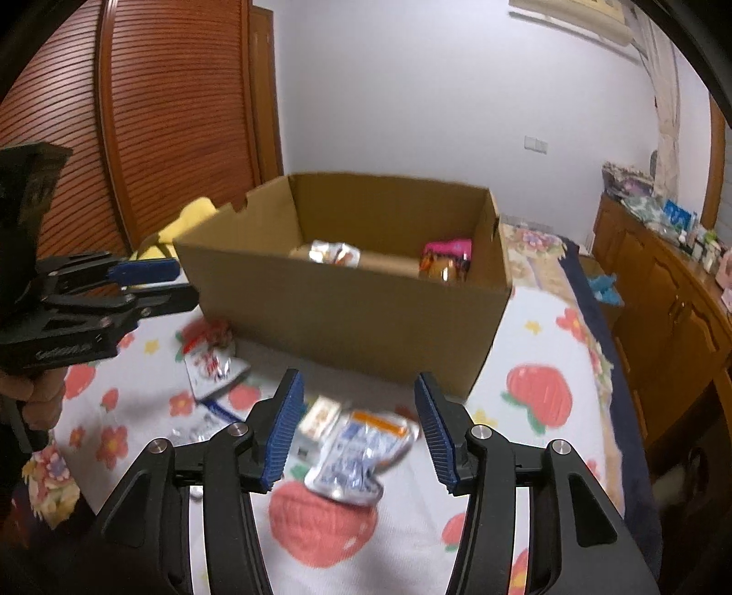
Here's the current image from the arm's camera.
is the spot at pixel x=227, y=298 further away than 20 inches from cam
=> nope
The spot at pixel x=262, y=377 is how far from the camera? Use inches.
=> That's 10.2 inches.
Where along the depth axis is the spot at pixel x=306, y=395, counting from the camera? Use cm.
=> The spot at pixel x=306, y=395 sits about 24.2 centimetres away.
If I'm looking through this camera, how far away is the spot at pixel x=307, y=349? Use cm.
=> Roughly 26.1 centimetres from the viewpoint.
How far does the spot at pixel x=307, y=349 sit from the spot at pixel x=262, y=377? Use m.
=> I get 0.054 metres.
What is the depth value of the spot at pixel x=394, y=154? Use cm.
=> Around 182.3 centimetres.
